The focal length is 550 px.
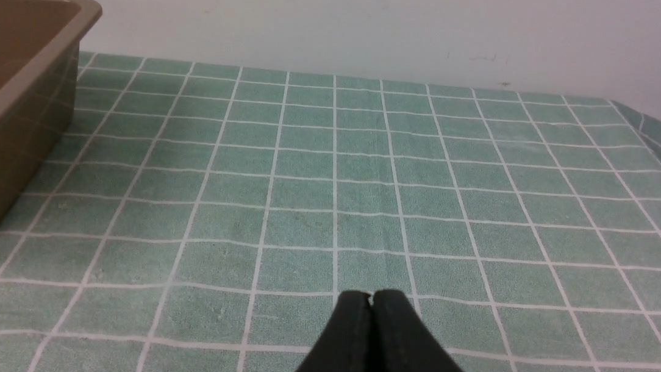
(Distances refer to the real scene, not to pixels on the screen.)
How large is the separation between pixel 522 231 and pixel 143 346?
0.26 meters

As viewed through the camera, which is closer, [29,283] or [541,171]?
[29,283]

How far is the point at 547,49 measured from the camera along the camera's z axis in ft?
1.84

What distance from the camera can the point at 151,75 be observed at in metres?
0.56

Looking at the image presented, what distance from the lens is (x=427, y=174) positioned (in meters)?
0.45

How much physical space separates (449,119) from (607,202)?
0.16 m

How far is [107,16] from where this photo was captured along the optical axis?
1.863 feet

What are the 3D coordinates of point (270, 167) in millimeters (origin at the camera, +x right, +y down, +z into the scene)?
(-47, -15, 438)

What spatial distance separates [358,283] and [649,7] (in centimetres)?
42.1

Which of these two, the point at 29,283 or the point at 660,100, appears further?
the point at 660,100

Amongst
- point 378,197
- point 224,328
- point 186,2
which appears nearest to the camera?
point 224,328

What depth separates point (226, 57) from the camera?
0.59 meters

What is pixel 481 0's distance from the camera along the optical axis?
53.5 cm

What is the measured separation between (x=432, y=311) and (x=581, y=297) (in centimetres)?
9.7

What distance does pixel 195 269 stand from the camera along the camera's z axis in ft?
1.12

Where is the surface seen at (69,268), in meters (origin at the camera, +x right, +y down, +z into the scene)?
(-0.154, 0.049, 0.335)

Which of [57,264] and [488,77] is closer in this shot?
[57,264]

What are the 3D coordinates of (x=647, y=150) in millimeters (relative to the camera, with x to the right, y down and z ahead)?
(289, -33, 495)

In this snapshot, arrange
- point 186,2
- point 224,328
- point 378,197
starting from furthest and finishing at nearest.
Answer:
1. point 186,2
2. point 378,197
3. point 224,328

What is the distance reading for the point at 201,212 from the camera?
386mm

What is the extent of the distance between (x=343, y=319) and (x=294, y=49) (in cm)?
50.6

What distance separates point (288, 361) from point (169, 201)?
0.528 ft

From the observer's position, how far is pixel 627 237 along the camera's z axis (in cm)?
39.0
